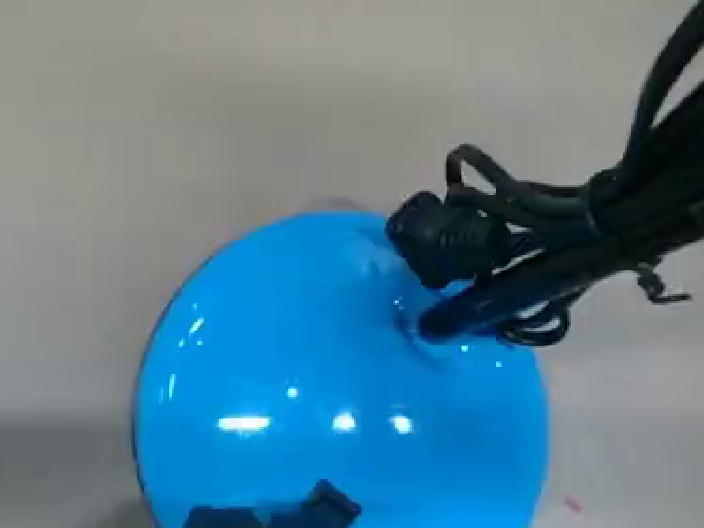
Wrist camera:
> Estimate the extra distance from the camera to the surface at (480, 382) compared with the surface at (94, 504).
42 mm
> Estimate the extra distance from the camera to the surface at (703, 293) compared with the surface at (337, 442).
69 mm
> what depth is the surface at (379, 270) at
246 mm
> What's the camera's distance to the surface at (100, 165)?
237 mm
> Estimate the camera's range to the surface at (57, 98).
239 mm
